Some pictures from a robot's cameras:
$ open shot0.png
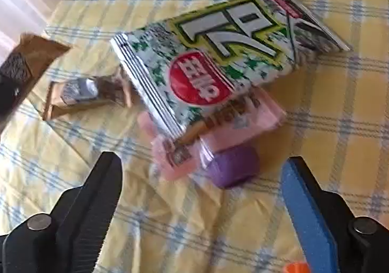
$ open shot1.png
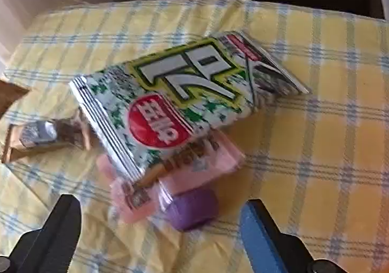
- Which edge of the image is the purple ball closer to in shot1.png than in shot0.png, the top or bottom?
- bottom
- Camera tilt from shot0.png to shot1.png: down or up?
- up
